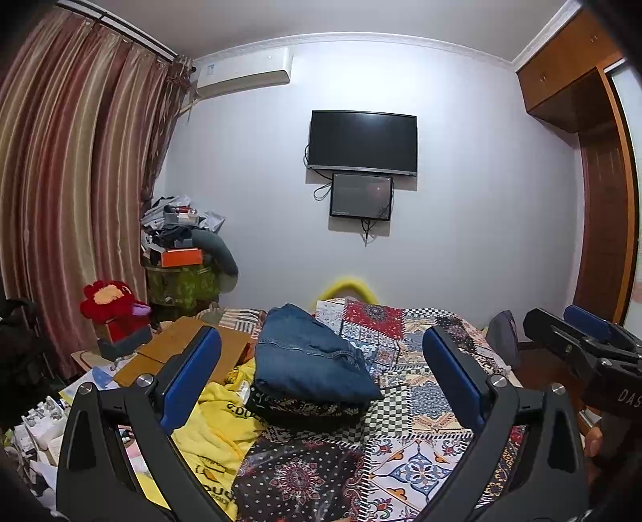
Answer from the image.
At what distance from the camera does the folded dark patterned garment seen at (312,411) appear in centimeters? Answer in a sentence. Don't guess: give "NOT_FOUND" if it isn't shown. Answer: The depth is 39 centimeters.
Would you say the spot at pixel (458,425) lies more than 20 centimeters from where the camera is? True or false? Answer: True.
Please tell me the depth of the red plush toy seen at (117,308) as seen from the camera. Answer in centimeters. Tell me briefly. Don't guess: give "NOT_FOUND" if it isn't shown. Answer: Approximately 74 centimeters.
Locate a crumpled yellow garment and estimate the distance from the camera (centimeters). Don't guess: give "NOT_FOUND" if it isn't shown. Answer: (216,437), 34 centimeters
